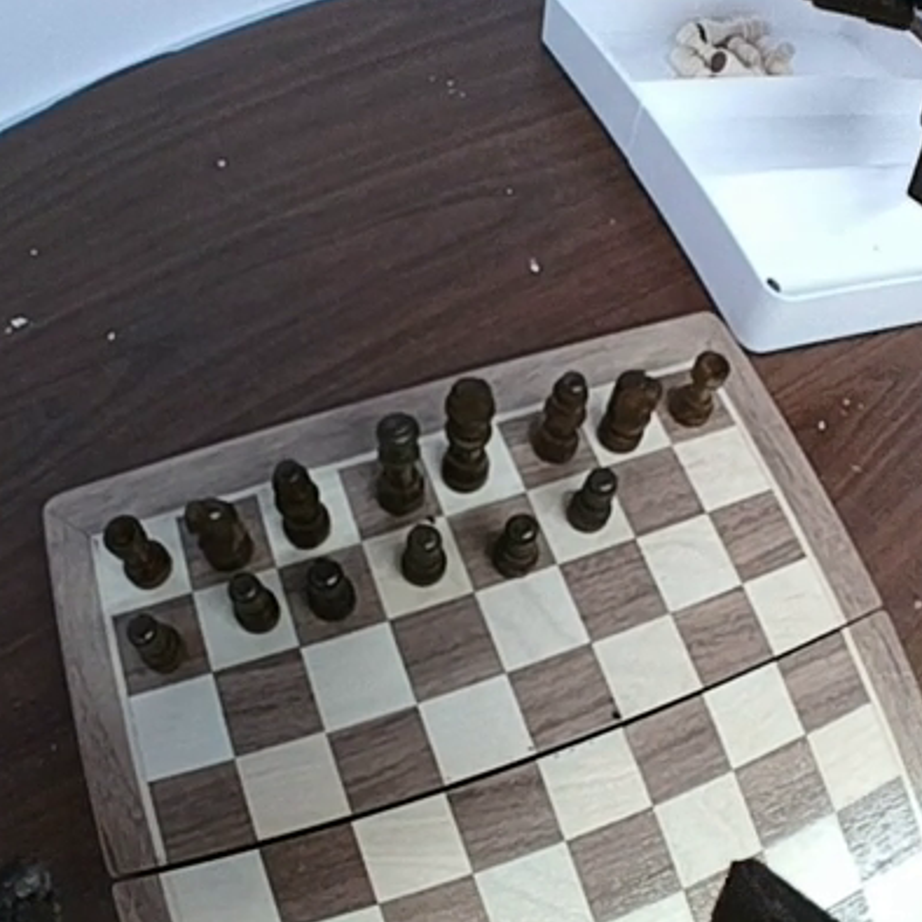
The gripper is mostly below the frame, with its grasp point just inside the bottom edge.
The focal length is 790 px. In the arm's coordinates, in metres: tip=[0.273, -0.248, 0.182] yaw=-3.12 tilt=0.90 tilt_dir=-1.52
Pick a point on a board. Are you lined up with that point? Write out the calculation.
Board: at (499, 719)
Where the gripper would land if lowered straight down: (407, 895)
Offset right in the image ≈ 0.030 m
Offset up in the image ≈ 0.055 m
Image right, in the arm's axes = (cos(yaw), sin(yaw)) = (cos(-3.12), sin(-3.12)) = (-1.000, -0.022)
Image up, in the arm's axes = (-sin(yaw), cos(yaw)) = (0.022, -1.000)
Move = offset right * image right + offset up * image up = 0.030 * (-1.000, -0.022) + 0.055 * (0.022, -1.000) = (-0.029, -0.056) m
New position = tip + move = (0.273, -0.248) + (-0.029, -0.056) = (0.244, -0.304) m
Length of the move = sqrt((-0.029)^2 + (-0.056)^2) = 0.063 m
Lined up (within 0.02 m)? 0.063 >= 0.02, so no
